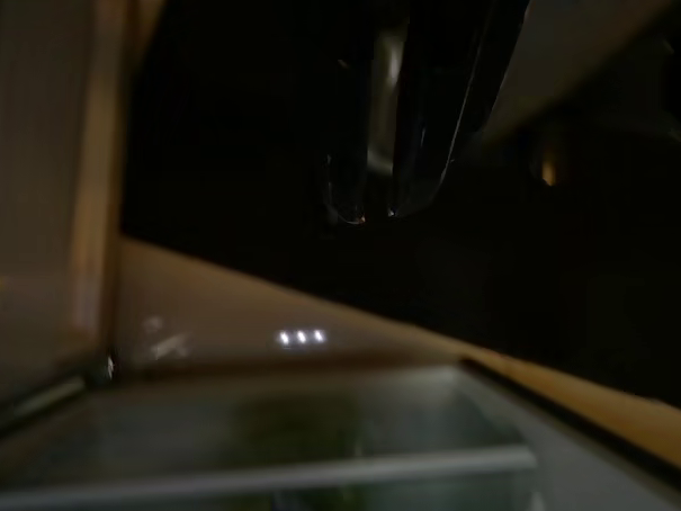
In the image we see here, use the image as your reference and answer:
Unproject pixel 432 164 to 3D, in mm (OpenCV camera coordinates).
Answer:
(17, -16, 82)

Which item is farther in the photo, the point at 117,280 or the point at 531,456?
the point at 117,280

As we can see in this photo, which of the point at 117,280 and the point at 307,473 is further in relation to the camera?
the point at 117,280

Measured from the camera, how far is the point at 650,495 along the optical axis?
0.240 metres

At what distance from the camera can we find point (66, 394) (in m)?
0.526

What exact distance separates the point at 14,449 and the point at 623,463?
0.504m

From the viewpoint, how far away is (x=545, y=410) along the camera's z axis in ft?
1.229

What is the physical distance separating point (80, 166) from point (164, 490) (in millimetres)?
427

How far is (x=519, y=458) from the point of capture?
356mm

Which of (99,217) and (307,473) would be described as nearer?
(307,473)

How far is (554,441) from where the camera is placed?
1.102 feet

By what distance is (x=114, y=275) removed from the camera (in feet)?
2.012

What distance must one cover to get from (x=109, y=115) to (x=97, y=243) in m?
0.175

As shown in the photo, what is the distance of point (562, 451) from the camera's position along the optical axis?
326 mm

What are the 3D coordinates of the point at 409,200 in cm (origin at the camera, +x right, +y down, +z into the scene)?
(1.4, -1.1, 9.3)

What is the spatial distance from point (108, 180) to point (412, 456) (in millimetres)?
511

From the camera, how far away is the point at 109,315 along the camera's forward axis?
0.606m

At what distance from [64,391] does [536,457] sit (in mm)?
516

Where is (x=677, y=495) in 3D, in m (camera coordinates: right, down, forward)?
(0.176, 0.126, 0.230)

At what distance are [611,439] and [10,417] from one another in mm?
539

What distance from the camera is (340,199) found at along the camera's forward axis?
93 millimetres
